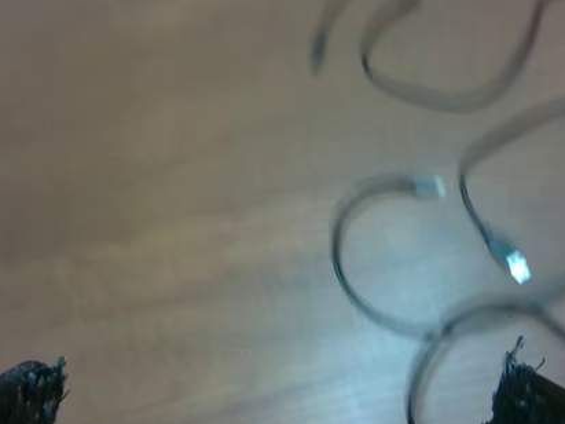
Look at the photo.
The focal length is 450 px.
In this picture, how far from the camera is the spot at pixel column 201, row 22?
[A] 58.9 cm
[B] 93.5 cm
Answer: A
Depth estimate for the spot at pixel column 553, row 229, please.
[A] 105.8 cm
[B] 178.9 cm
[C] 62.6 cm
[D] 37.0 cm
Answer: D
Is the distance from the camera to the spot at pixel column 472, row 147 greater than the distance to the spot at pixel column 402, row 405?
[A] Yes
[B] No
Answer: A
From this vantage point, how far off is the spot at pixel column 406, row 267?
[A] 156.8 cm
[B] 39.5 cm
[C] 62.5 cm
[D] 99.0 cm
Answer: B
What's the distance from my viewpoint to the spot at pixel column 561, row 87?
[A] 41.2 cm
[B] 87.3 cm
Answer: A
